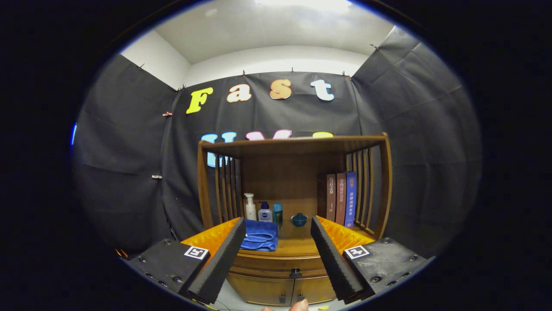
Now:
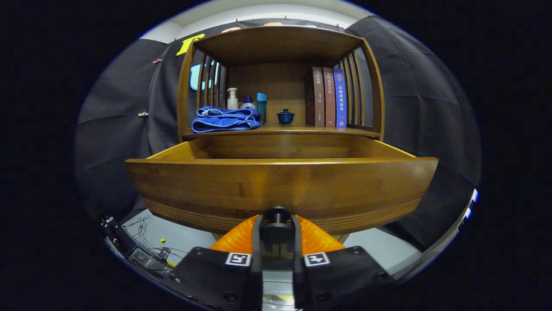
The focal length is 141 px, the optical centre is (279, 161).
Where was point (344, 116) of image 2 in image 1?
[352, 218]
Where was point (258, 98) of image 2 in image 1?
[275, 208]
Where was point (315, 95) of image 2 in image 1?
[327, 204]
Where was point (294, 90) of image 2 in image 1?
[307, 187]
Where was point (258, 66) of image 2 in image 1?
[271, 160]
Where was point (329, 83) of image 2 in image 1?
[341, 191]
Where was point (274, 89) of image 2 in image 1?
[288, 186]
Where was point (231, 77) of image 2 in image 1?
[245, 171]
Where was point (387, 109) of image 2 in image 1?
[393, 180]
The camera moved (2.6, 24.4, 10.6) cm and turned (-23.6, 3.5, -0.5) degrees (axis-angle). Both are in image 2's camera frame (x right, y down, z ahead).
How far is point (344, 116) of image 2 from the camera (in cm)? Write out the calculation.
Match in image 1: (352, 218)
Lens distortion: too large to triangulate
Depth by eye ≈ 44.9 cm
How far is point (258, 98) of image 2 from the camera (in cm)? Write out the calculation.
Match in image 1: (275, 208)
Lens distortion: too large to triangulate
Depth by eye ≈ 46.7 cm
